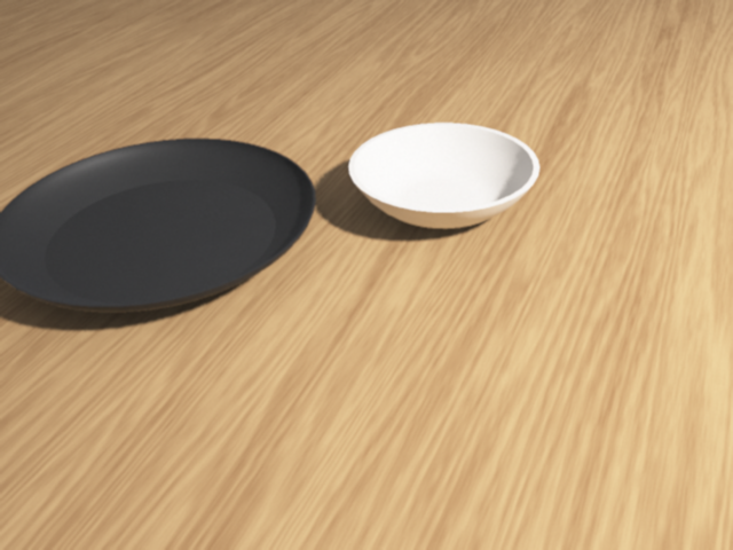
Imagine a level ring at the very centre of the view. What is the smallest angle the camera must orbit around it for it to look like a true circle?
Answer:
Around 54°.
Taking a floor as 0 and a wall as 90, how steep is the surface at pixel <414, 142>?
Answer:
Around 55°.
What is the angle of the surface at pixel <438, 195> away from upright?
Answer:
Around 90°.
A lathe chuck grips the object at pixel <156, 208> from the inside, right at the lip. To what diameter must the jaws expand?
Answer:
Around 180 millimetres.
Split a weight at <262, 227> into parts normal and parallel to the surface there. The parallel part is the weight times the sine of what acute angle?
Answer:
Around 0°.
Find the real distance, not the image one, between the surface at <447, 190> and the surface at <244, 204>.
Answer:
Around 126 millimetres.
